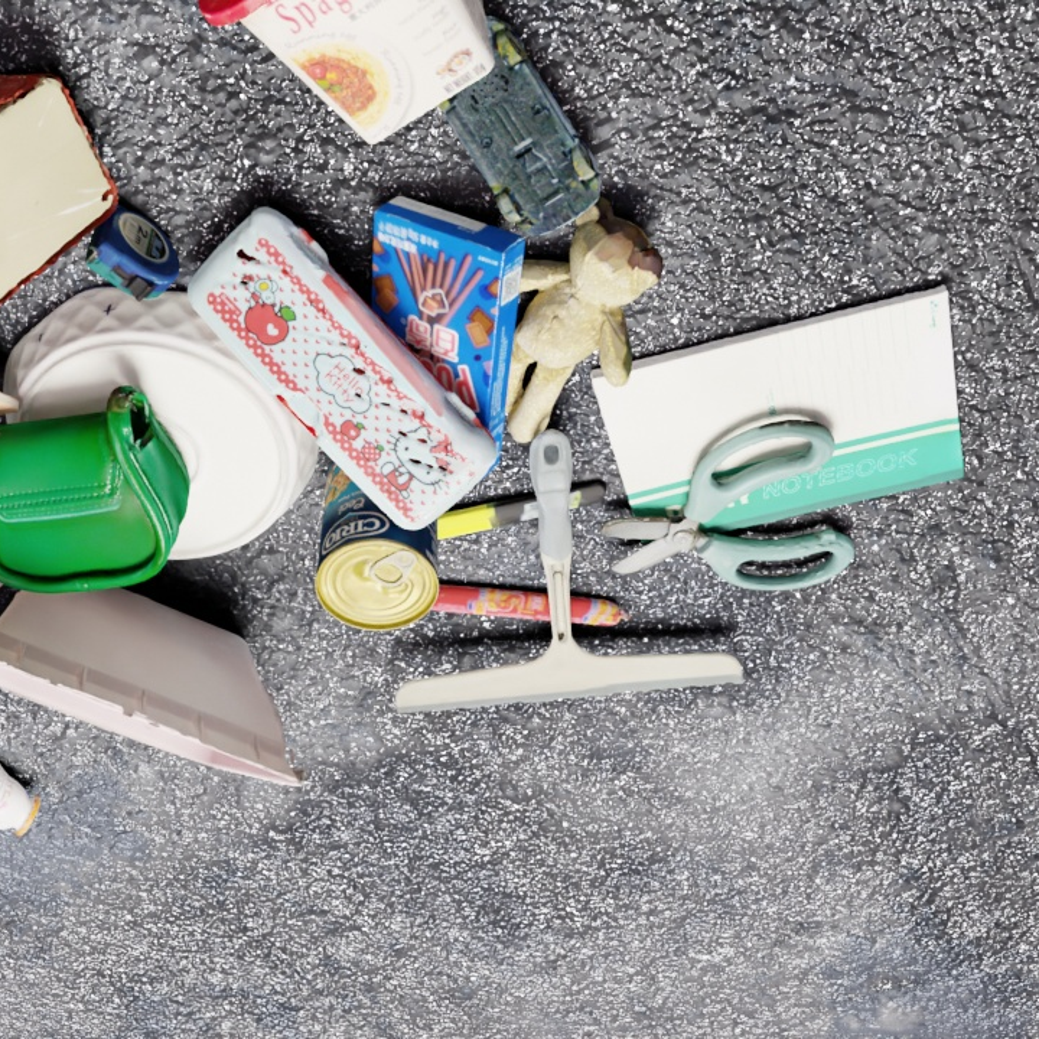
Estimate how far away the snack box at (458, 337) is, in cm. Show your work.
Opposite edges: (522, 238), (499, 450)
Physical size across the view ≈ 12.5 cm
Size in pixels = √((522 - 499)² + (450 - 238)²) = 213 px
Focal length ≈ 1320 px
Distance from the camera = focal length × physical size / size in pixels = 1320 × 12.5 / 213 = 77.5 cm
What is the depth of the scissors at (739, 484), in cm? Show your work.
Opposite edges: (604, 535), (849, 537)
Physical size across the view ≈ 15.8 cm
Size in pixels = √((849 - 604)² + (537 - 535)²) = 245 px
Distance from the camera = focal length × physical size / size in pixels = 1320 × 15.8 / 245 = 85.1 cm
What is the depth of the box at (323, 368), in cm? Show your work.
Opposite edges: (223, 240), (461, 498)
Physical size across the view ≈ 20.3 cm
Size in pixels = √((461 - 223)² + (498 - 240)²) = 351 px
Distance from the camera = focal length × physical size / size in pixels = 1320 × 20.3 / 351 = 76.3 cm
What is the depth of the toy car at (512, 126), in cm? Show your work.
Opposite edges: (488, 18), (595, 205)
Physical size across the view ≈ 11.5 cm
Size in pixels = √((595 - 488)² + (205 - 18)²) = 215 px
Distance from the camera = focal length × physical size / size in pixels = 1320 × 11.5 / 215 = 70.6 cm
